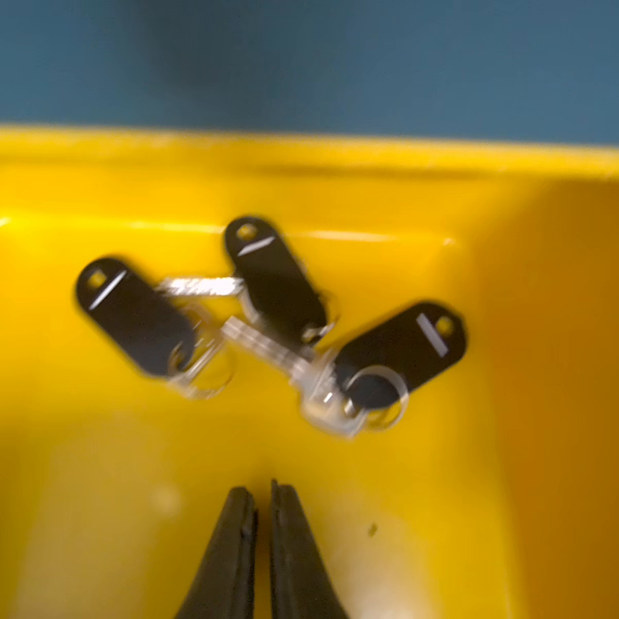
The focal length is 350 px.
Input: How big is the black tag seen at [120, 302] along its longest side? Use a full sentence.
Output: Taking its longest dimension, the black tag seen at [120, 302] measures about 4.9 cm.
Input: Tell me the distance between the camera and the black tag seen at [120, 302]. Use a full sentence.
Output: Measured from the camera, the black tag seen at [120, 302] is 11.8 cm away.
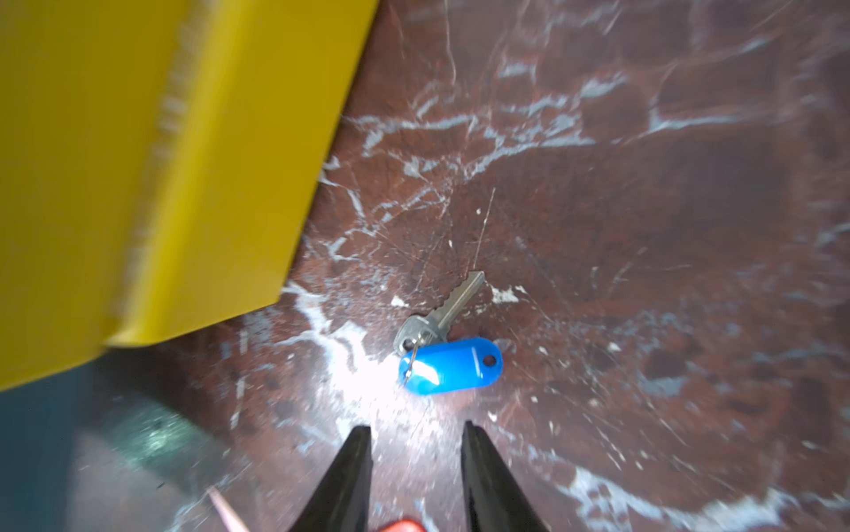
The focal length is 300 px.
Input: How big is the blue oblong plastic tag seen at [453, 366] along its longest side? Use a full sentence.
Output: Taking its longest dimension, the blue oblong plastic tag seen at [453, 366] measures about 4.2 cm.
Input: Tell me the distance between the camera and the key seen at [423, 331]. Use a full sentence.
Output: Measured from the camera, the key seen at [423, 331] is 14.4 cm away.
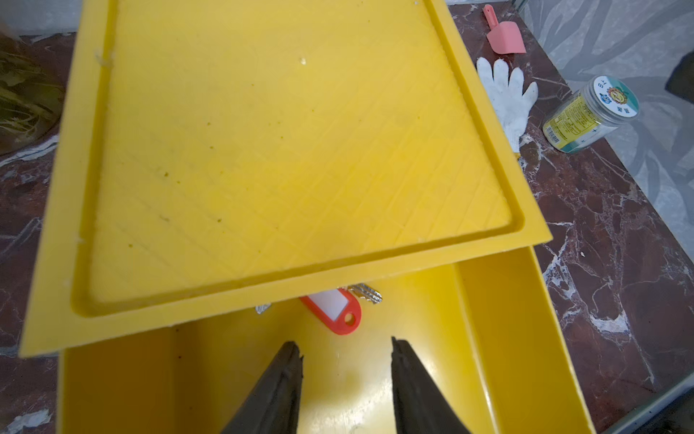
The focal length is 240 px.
Input: Tell me the distance between the camera and the jar seen at [601, 107]. Use a full sentence.
Output: Measured from the camera, the jar seen at [601, 107] is 36.4 cm away.
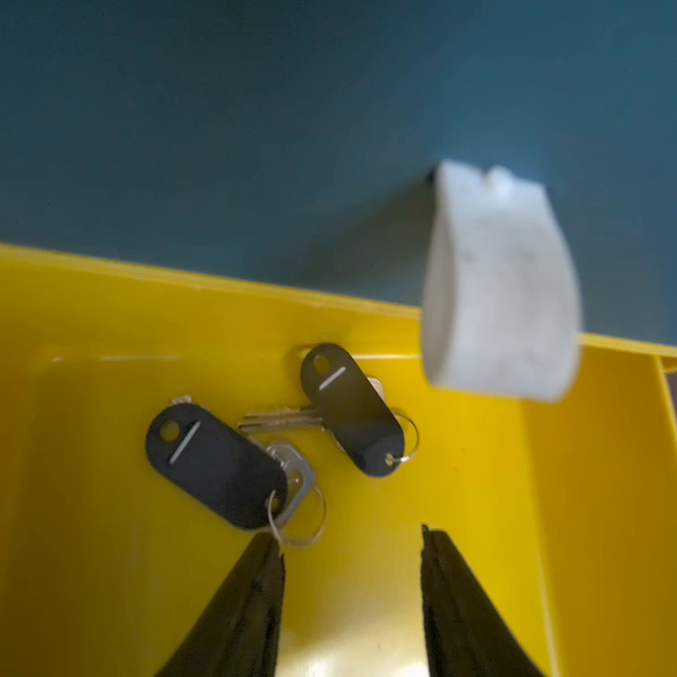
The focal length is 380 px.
Input: Tell me the distance between the camera and the black tag seen at [211, 461]. Use a full sentence.
Output: Measured from the camera, the black tag seen at [211, 461] is 12.3 cm away.
